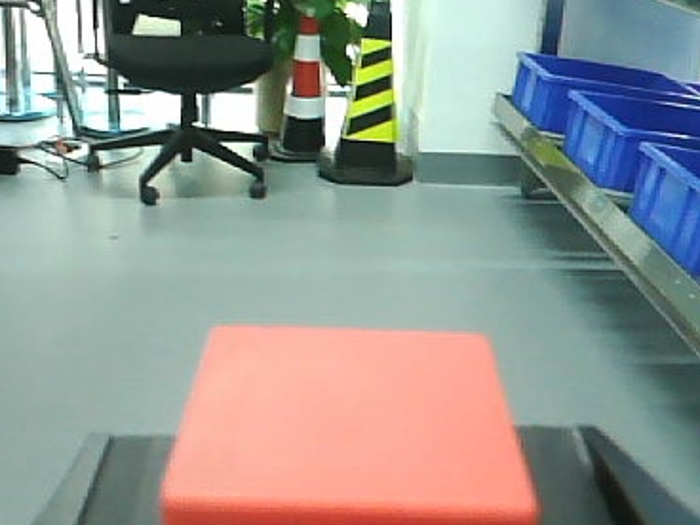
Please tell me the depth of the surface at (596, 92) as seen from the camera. 2.520 metres, roughly.
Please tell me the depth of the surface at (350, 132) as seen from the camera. 3.227 metres, roughly.
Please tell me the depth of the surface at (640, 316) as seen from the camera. 2.395 metres, roughly.
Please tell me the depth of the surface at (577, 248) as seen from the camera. 2.781 metres, roughly.
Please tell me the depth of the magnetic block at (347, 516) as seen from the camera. 0.080 metres, roughly.
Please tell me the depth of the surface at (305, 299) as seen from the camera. 2.391 metres, roughly.
